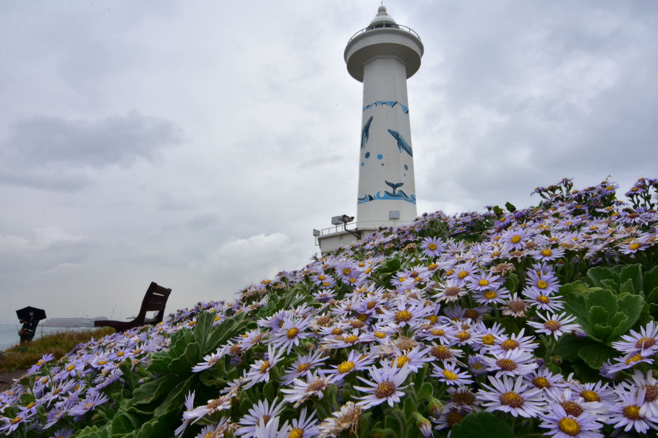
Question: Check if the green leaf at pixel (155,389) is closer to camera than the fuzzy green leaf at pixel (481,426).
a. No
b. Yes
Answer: a

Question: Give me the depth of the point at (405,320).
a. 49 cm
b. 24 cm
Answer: a

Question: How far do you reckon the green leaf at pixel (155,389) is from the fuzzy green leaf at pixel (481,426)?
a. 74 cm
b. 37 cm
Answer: b

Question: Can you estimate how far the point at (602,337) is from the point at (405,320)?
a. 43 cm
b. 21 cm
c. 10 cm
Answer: b

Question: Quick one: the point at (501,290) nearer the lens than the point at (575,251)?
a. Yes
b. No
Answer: a

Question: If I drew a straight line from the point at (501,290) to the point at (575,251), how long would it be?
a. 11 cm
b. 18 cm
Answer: b

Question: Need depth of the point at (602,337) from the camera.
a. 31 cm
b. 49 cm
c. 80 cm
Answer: b

